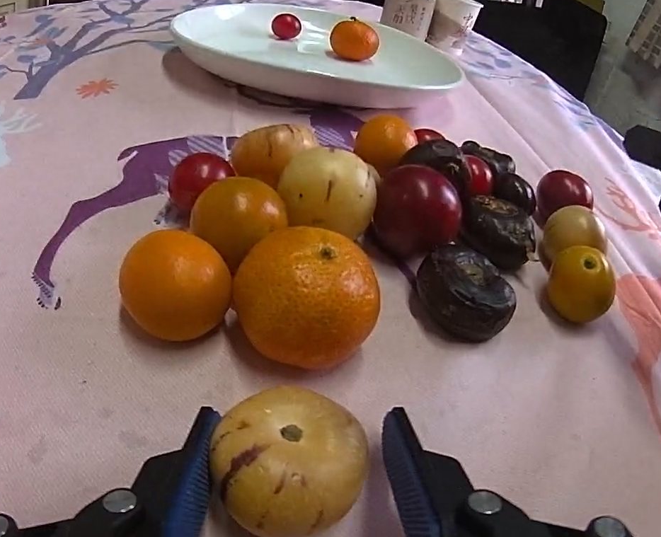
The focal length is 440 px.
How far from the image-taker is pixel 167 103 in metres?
0.268

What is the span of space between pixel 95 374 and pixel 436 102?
35.0cm

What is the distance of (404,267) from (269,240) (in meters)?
0.079

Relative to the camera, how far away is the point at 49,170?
0.646 feet

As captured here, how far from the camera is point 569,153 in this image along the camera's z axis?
35.4 centimetres

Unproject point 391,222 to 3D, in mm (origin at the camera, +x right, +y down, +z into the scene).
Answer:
(26, -20, 183)

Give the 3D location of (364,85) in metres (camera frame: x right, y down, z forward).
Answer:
(0.023, -0.118, 0.263)

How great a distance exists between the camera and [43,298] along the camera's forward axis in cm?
14.1

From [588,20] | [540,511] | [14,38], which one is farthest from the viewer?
[588,20]

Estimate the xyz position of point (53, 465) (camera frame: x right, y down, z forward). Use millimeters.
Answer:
(-81, 56, 99)

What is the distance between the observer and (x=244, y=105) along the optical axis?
0.923 feet

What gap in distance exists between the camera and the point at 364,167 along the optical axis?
176 millimetres

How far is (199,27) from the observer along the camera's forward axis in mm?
345

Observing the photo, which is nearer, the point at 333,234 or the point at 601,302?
the point at 333,234

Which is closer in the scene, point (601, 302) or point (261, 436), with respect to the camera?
point (261, 436)

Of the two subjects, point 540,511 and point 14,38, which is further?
point 14,38

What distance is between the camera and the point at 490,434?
139 mm

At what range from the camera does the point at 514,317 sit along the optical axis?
186mm

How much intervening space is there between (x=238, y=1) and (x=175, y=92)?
354mm

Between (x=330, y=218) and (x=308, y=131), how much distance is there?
5.4 centimetres

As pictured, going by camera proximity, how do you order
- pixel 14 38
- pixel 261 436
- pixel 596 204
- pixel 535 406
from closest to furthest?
pixel 261 436 < pixel 535 406 < pixel 596 204 < pixel 14 38

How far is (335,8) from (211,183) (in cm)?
57.7

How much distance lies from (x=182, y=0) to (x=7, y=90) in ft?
1.101
